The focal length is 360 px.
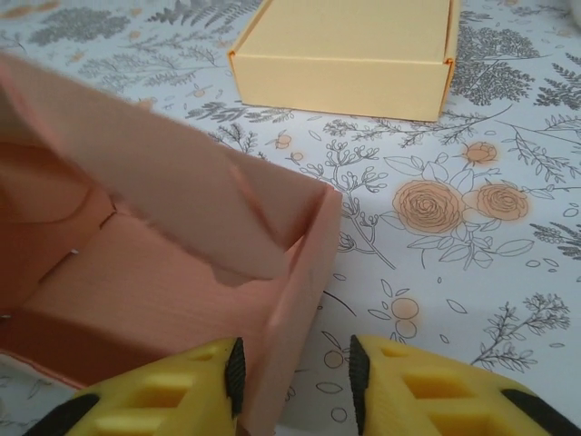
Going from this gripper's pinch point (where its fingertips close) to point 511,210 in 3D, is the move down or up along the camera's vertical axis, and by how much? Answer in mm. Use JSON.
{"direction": "up", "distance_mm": 40}

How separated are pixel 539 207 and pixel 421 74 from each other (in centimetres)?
10.4

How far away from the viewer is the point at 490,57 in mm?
279

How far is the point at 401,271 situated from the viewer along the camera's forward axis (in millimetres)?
184

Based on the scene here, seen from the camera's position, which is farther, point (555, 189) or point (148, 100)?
point (148, 100)

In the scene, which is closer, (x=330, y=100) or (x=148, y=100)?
(x=330, y=100)

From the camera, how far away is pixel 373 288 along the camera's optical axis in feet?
0.591

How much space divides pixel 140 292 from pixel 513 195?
0.705 feet

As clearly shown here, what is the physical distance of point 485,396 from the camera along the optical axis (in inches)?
2.39

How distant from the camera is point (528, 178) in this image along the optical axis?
0.681 feet

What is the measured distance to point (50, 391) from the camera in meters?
0.169

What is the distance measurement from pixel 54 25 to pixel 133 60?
0.163m

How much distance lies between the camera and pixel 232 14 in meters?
0.375

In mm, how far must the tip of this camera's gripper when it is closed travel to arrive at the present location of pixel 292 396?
75

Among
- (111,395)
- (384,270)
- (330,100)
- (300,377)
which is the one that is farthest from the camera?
(330,100)

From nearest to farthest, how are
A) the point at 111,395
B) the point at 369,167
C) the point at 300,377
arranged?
the point at 111,395 < the point at 300,377 < the point at 369,167

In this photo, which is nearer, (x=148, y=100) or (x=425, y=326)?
(x=425, y=326)

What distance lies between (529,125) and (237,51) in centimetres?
20.5

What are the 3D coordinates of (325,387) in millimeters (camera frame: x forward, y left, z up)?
(156, -14, -75)

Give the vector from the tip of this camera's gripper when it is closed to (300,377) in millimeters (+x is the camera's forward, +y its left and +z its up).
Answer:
(66, -2, -36)

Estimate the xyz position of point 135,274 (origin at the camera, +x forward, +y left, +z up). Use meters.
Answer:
(0.195, 0.087, -0.031)

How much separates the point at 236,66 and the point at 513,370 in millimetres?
244

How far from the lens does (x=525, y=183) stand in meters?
0.206

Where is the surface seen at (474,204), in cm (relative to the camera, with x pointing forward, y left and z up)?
(20.2, -10.4, 0.7)

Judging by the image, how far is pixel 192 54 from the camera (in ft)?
1.103

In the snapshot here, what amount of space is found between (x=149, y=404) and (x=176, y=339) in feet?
0.356

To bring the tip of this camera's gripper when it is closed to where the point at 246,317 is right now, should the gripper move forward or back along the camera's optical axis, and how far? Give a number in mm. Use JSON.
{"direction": "forward", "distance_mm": 81}
